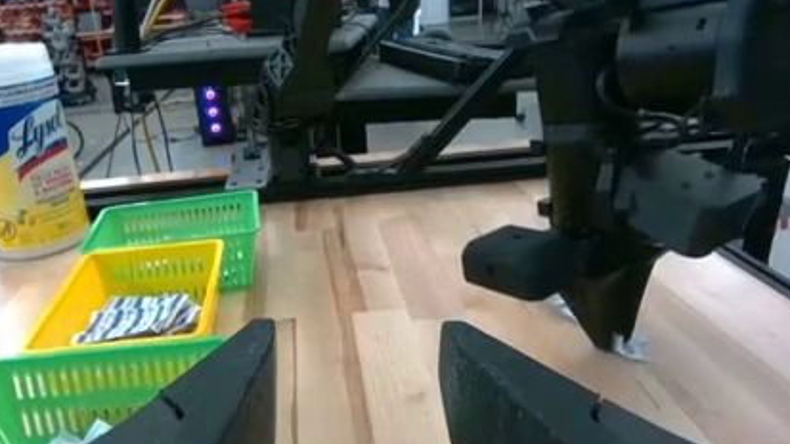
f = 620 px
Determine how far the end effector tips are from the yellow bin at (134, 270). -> 428 mm.
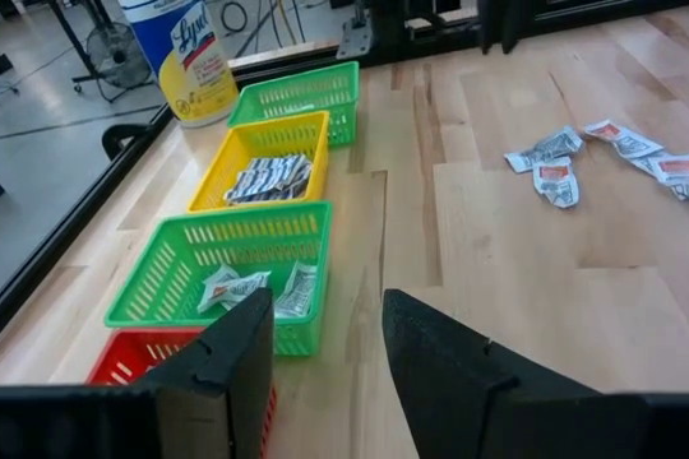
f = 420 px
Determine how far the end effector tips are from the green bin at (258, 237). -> 244 mm.
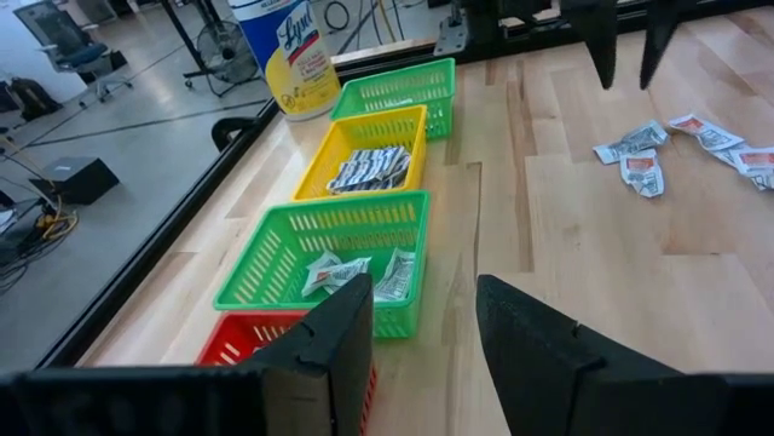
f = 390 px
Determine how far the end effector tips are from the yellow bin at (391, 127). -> 369 mm.
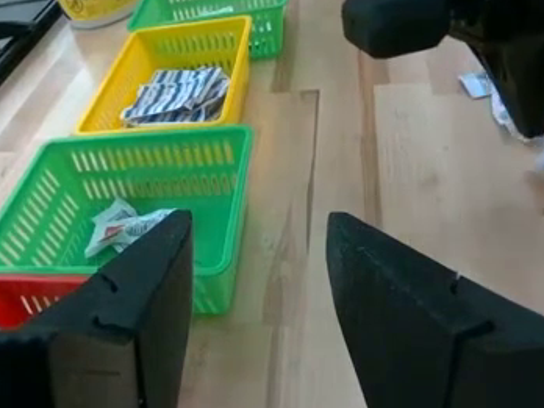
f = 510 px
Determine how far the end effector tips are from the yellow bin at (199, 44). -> 373 mm.
